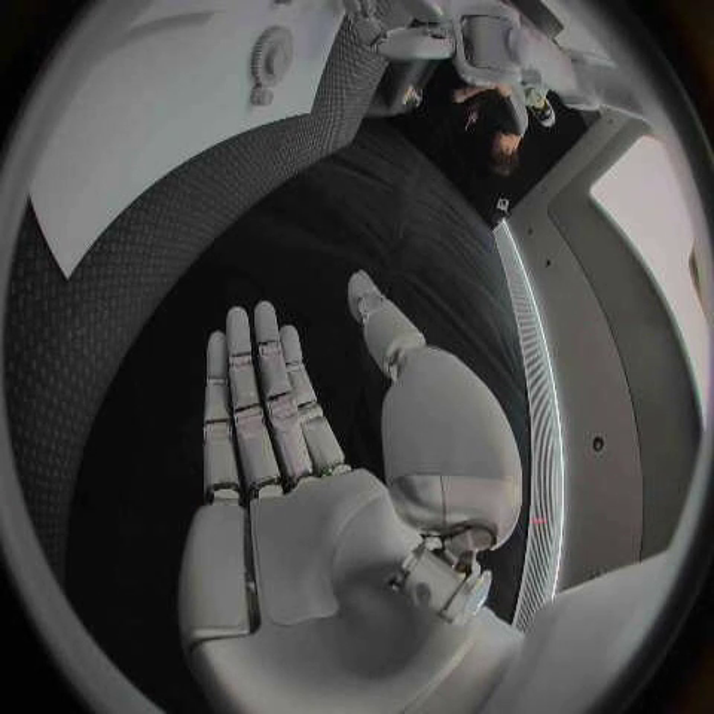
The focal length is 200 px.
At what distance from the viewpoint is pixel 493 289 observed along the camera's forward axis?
1469 millimetres

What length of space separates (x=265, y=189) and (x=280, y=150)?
60 millimetres

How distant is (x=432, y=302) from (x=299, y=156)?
79.5 cm

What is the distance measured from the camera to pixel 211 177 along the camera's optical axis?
159 mm

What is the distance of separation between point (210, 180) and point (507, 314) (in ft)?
6.922

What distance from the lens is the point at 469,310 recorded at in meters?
1.111

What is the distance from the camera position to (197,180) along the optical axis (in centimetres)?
14.2

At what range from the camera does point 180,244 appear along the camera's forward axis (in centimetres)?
16.6

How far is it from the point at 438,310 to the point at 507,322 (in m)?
1.088

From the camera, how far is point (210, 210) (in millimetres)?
188

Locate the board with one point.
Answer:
(136, 136)

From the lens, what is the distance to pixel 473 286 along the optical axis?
1.259 metres

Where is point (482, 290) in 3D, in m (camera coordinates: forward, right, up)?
(1.325, 1.028, 0.403)

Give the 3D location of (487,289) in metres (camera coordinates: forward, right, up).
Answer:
(1.389, 1.126, 0.437)

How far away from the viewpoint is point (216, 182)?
17.0 centimetres
